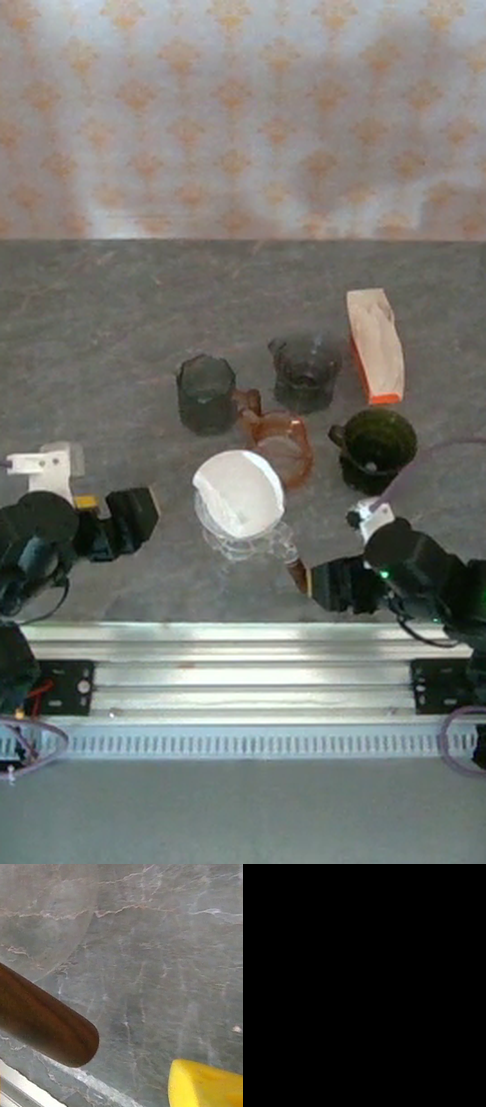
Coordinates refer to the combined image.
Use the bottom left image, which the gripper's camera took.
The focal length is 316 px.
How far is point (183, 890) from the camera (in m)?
0.163
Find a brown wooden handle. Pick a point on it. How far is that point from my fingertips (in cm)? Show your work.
Where the fingertips would meet: pixel (84, 1074), depth ≈ 9.3 cm
Brown wooden handle: pixel (32, 1016), depth ≈ 11.2 cm
Forward = object depth - fingertip depth = 11.2 - 9.3 = 1.9 cm
Right of the fingertips ≈ -1.8 cm
Down from the fingertips ≈ -1.4 cm
Straight-line distance = sqrt(forward^2 + right^2 + down^2) = sqrt(1.9^2 + (-1.8)^2 + (-1.4)^2) = 3.0 cm
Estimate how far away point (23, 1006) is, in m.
0.108
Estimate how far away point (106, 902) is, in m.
0.182
